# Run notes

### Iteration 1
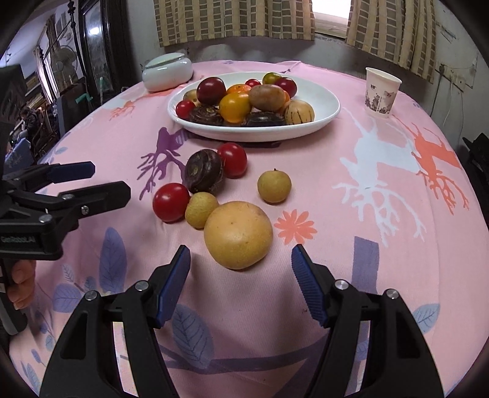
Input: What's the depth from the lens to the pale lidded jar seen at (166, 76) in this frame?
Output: About 356mm

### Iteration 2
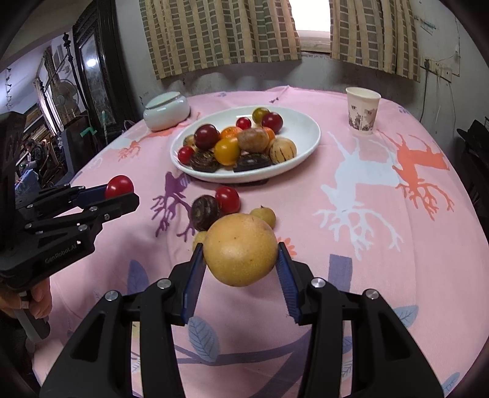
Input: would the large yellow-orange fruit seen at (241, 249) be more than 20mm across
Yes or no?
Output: Yes
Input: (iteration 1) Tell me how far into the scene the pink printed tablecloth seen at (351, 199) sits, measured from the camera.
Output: About 151mm
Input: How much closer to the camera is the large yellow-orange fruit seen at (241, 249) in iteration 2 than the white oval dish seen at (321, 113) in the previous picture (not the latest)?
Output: 137mm
